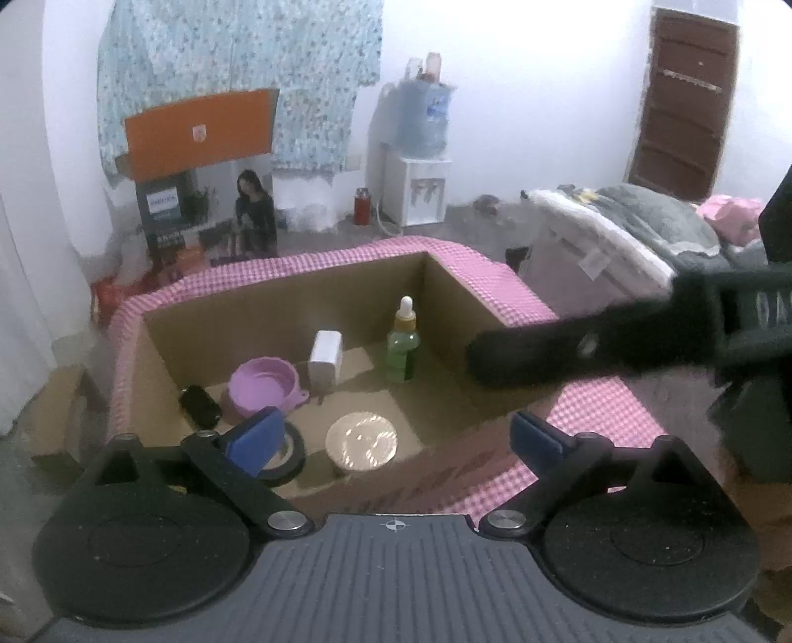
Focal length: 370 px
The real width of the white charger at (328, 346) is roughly 2.9 centimetres.
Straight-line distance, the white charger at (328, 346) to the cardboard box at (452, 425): 13.8 centimetres.
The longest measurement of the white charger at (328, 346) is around 6.1 centimetres.
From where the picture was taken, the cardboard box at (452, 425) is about 33.7 centimetres away.
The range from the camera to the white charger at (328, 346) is 35.1 centimetres.
